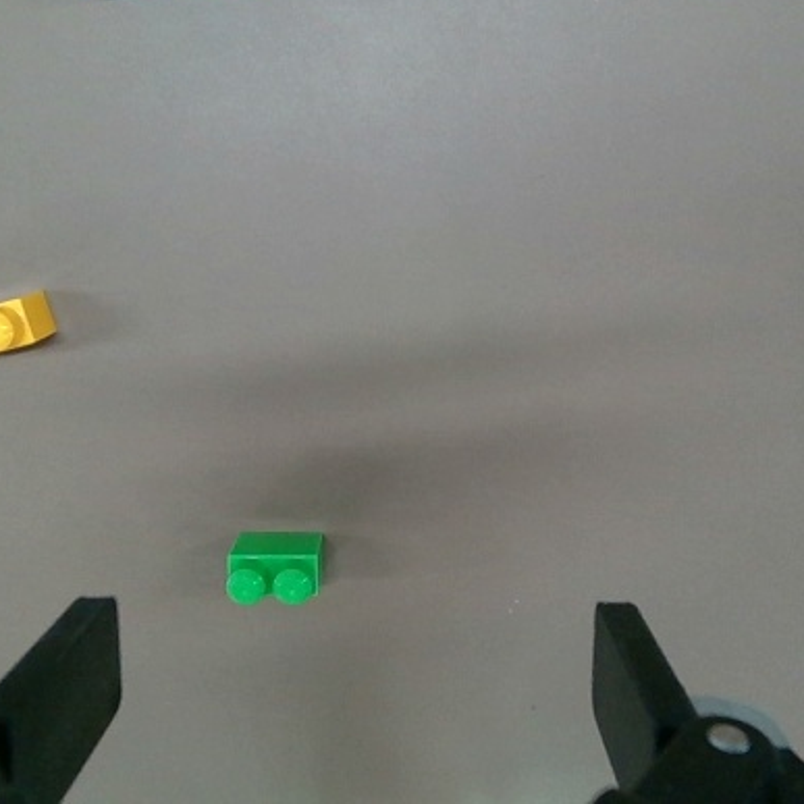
how far the green brick from gripper fingers
[A] 130 mm
[B] 417 mm
[C] 192 mm
[D] 283 mm
-> [B] 417 mm
how much do we translate the arm in the plane normal to the approach direction to target the yellow block
[A] 254 mm to the left; 23 mm up
[B] 254 mm to the right; 23 mm up
[C] 254 mm to the left; 23 mm down
[D] 254 mm to the right; 23 mm down
-> [A] 254 mm to the left; 23 mm up
How far ahead along the tool axis is the yellow block from the TCP?
[A] 245 mm
[B] 169 mm
[C] 354 mm
-> [C] 354 mm
